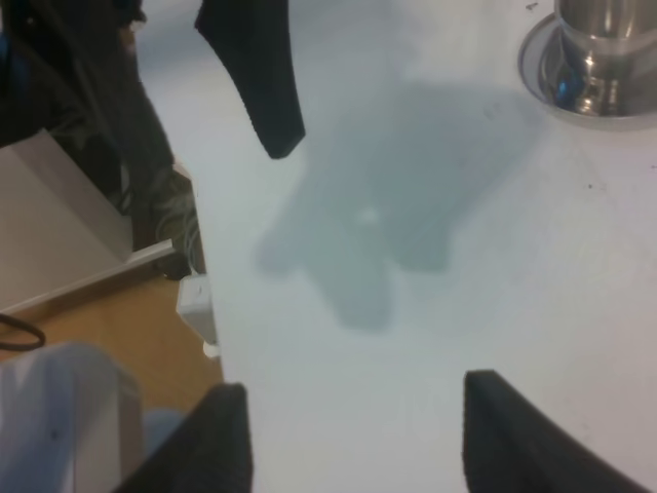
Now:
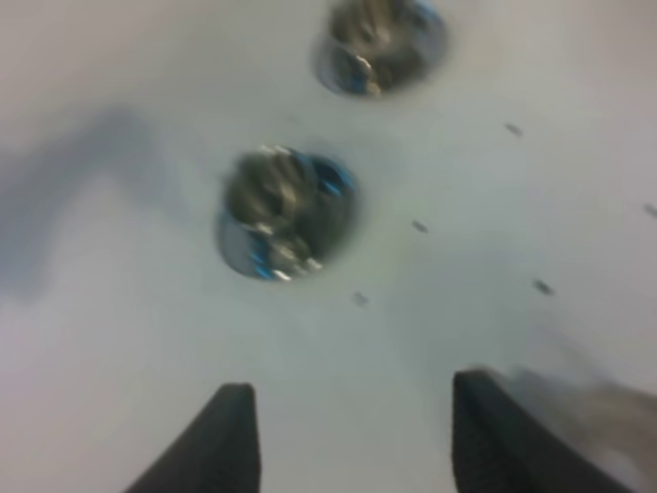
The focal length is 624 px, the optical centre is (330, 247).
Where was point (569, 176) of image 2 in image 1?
out of view
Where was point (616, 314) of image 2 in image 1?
out of view
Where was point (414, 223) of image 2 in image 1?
out of view
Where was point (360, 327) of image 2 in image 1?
out of view
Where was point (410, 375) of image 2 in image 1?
out of view
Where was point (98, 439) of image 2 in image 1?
[337, 209]
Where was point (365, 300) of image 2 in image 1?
out of view
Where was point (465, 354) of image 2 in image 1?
out of view
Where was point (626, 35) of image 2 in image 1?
out of view
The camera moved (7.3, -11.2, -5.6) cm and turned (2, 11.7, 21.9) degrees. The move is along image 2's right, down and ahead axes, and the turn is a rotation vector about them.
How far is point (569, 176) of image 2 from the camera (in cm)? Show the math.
In image 1: out of view, so can't triangulate
Depth by eye ≈ 35.2 cm
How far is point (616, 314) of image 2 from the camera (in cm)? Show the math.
In image 1: out of view, so can't triangulate
Depth by eye ≈ 31.1 cm
